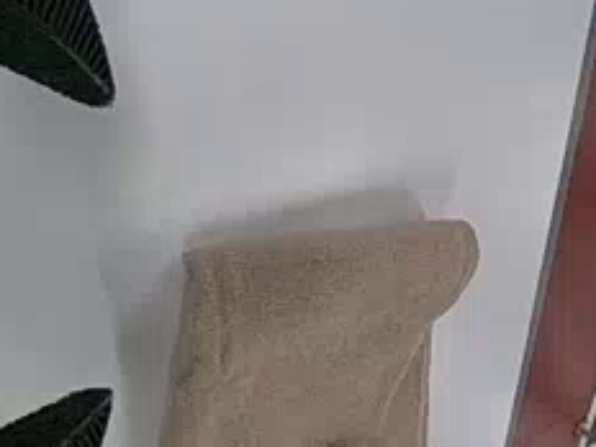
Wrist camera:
<question>Guess how far the point at <163, 168> is from the lens.</question>
<answer>Looks like 25.3 centimetres.</answer>
<question>Tell me how far into the scene the point at <594, 358> sits, measured from the camera.</question>
<answer>About 289.6 centimetres from the camera.</answer>
<question>How far is the point at <530, 360> located from the point at <594, 358>?</question>
<answer>~72.9 centimetres</answer>
